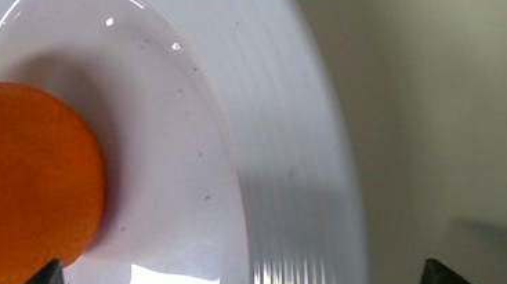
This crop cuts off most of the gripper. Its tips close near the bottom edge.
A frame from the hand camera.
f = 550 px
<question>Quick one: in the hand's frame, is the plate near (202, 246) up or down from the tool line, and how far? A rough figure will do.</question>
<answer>Down by 3cm.</answer>
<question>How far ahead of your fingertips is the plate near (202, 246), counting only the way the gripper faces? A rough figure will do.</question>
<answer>Roughly 5cm.</answer>
